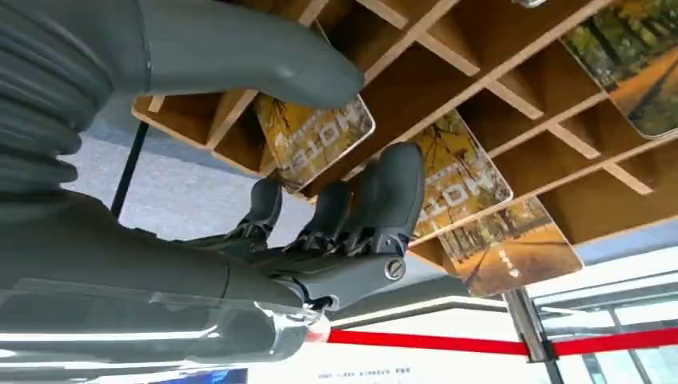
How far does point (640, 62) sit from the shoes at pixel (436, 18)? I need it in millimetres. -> The camera can't see the shoes from here.
From the camera's point of view, is point (448, 221) or point (633, 114) farther away? -> Point (448, 221) is deeper.
What's the camera depth reading for point (641, 51)? I need it in millimetres. -> Estimated at 109 millimetres.
Straight-line distance, point (602, 70) to the yellow card at pixel (320, 138)? I need it in millimetres. -> Looks like 99 millimetres.
